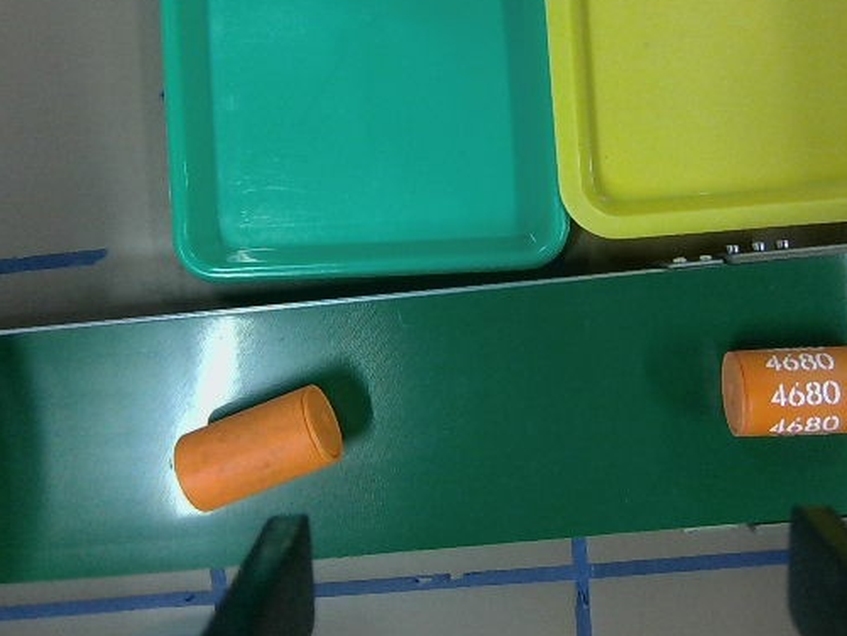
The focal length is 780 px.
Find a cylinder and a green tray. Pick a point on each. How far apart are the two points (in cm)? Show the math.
Cylinder: pixel (805, 389), depth ~ 42.9 cm
Green tray: pixel (357, 88), depth ~ 52.0 cm
Difference across the image ~ 31.9 cm
Depth difference = 52.0 - 42.9 = 9.1 cm
Straight-line distance = sqrt(difference across the image**2 + depth difference**2) = sqrt(31.9**2 + 9.1**2) = 33.2 cm
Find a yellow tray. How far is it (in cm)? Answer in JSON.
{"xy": [766, 34], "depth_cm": 51.2}
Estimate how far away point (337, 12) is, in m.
0.518
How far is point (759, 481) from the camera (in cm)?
45.4
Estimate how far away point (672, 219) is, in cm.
49.0
